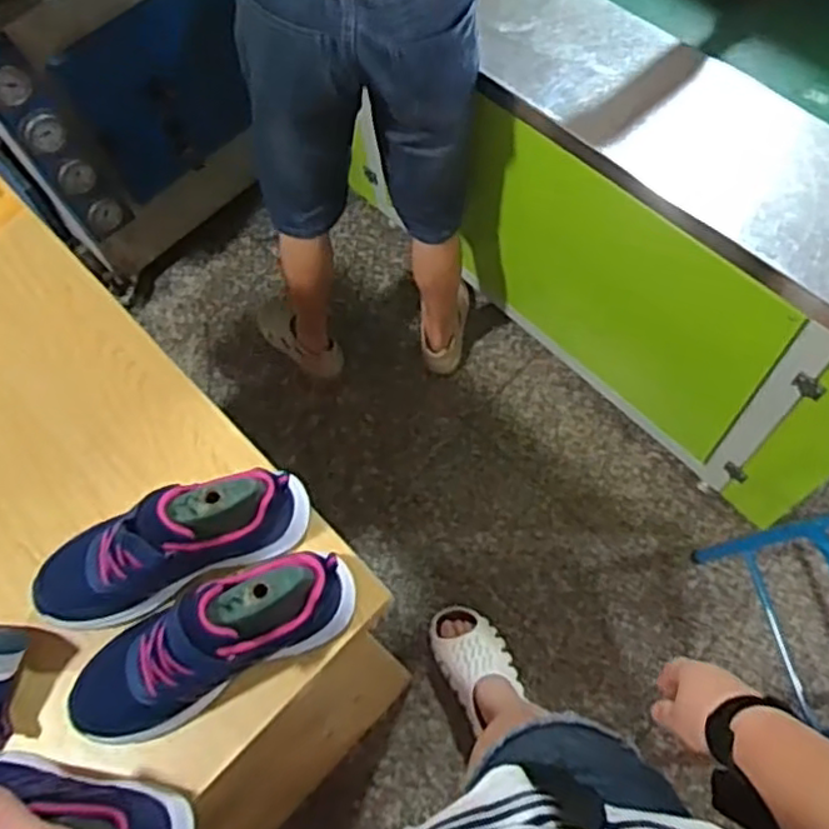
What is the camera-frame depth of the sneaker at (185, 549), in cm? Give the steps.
Edge pixels: (32, 605), (303, 485)
Actual size parallel to the image plane ≈ 25.8 cm
Apparent size = √((303 − 32)² + (605 − 485)²) = 296 px
Focal length ≈ 770 px
Depth = focal length × actual size ÷ apparent size = 770 × 25.8 ÷ 296 = 67.1 cm
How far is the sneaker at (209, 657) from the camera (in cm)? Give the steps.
Edge pixels: (69, 723), (347, 567)
Actual size parallel to the image plane ≈ 26.3 cm
Apparent size = √((347 − 69)² + (723 − 567)²) = 319 px
Depth = focal length × actual size ÷ apparent size = 770 × 26.3 ÷ 319 = 63.5 cm
